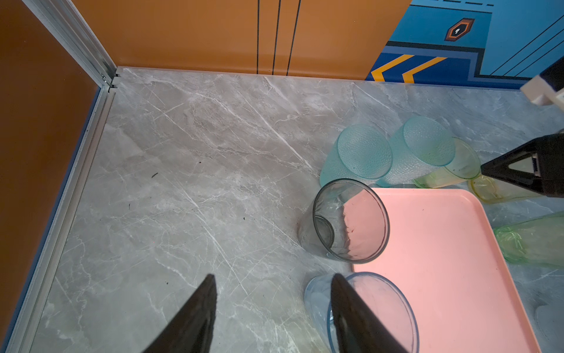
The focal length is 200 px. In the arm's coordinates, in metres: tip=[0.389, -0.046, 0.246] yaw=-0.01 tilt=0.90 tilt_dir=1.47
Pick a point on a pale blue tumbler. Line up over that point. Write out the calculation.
Pale blue tumbler: pixel (421, 143)
Spot straight below the gripper: (259, 274)
Gap right in the picture ≈ 0.222 m
Gap up in the picture ≈ 0.160 m
Picture right, in the arm's axes = (cos(yaw), sin(yaw)) = (cos(-0.01), sin(-0.01)) = (1.000, -0.010)
Picture up, in the arm's axes = (-sin(yaw), cos(yaw)) = (0.010, 1.000)
Move = gap right × picture right + gap up × picture up = 0.222 × (1.000, -0.010) + 0.160 × (0.010, 1.000) = (0.224, 0.158) m
Goal = tip + move = (0.389, -0.046) + (0.224, 0.158) = (0.613, 0.112) m
Distance to move = √(0.224² + 0.158²) = 0.274 m
Lined up before moving (within 0.02 m)? 0.274 ≥ 0.02, so no
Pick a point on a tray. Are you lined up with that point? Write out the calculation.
Tray: pixel (441, 260)
Spot straight below the gripper: (259, 274)
Gap right in the picture ≈ 0.308 m
Gap up in the picture ≈ 0.020 m
Picture right, in the arm's axes = (cos(yaw), sin(yaw)) = (cos(-0.01), sin(-0.01)) = (1.000, -0.010)
Picture up, in the arm's axes = (-sin(yaw), cos(yaw)) = (0.010, 1.000)
Move = gap right × picture right + gap up × picture up = 0.308 × (1.000, -0.010) + 0.020 × (0.010, 1.000) = (0.308, 0.017) m
Goal = tip + move = (0.389, -0.046) + (0.308, 0.017) = (0.697, -0.029) m
Distance to move = √(0.308² + 0.017²) = 0.308 m
Lined up (within 0.02 m)? 0.308 ≥ 0.02, so no
